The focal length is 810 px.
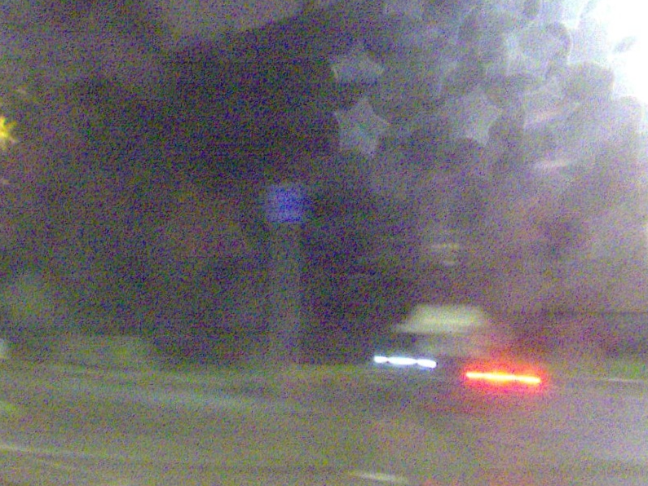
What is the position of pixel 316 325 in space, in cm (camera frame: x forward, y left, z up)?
(1529, 15, -152)

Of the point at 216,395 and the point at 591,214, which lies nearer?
the point at 216,395

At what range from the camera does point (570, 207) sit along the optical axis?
73.6 ft

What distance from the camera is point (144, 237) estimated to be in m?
14.2

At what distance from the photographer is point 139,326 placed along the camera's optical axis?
1695cm

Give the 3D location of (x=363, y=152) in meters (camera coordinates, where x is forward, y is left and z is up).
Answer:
(15.66, -0.76, 1.68)

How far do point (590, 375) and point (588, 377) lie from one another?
158 mm

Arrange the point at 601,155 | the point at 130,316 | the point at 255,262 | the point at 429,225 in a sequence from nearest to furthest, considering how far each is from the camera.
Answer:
the point at 255,262, the point at 429,225, the point at 130,316, the point at 601,155

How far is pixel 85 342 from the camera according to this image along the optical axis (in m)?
17.4

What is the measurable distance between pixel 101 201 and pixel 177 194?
2.67 metres

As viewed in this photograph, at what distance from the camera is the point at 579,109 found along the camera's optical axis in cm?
2239

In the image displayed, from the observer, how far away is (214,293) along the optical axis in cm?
1414

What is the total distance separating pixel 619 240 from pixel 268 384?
12.7 metres

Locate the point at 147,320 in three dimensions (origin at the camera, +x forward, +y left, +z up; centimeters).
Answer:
(1634, 359, -153)

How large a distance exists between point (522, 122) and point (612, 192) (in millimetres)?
3305

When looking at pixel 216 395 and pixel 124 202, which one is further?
pixel 124 202

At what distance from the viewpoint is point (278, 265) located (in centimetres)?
1471

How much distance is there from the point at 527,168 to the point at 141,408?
1539 cm

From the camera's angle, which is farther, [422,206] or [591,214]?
[591,214]

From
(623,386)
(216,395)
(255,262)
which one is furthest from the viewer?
(255,262)

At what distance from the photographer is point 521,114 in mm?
23418

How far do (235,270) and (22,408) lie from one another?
4563 mm

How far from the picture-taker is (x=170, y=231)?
13.9m
